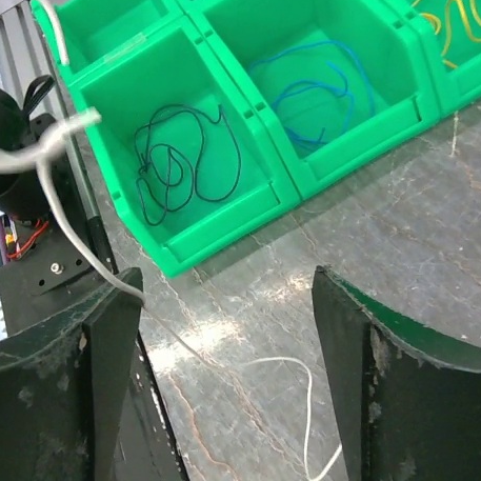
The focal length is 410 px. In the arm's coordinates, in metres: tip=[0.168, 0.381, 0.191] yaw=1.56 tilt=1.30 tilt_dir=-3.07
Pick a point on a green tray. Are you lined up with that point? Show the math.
Green tray: at (174, 67)
Where the gripper would land, going straight down: (289, 343)
Error right in the image: about -0.081 m
Error up in the image: about 0.235 m
Image right, in the arm's axes = (cos(yaw), sin(yaw)) = (cos(1.56), sin(1.56)) = (0.011, 1.000)
Image up, in the arm's axes = (-sin(yaw), cos(yaw)) = (-1.000, 0.011)
Move = error right * image right + error up * image up = -0.081 * (0.011, 1.000) + 0.235 * (-1.000, 0.011) = (-0.236, -0.078) m
Target = tip + move = (0.168, 0.381) + (-0.236, -0.078) = (-0.068, 0.303) m
Length of the move = sqrt((-0.236)^2 + (-0.078)^2) = 0.249 m
Lined up (within 0.02 m)? 0.249 >= 0.02, so no
